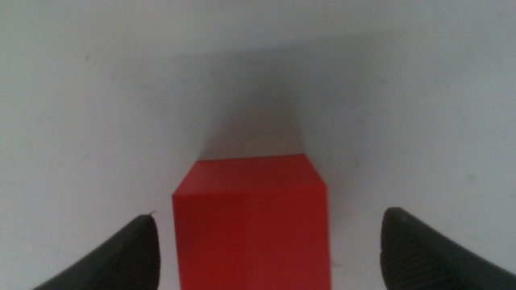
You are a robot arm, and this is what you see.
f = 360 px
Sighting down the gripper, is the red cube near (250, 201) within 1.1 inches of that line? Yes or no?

Yes.

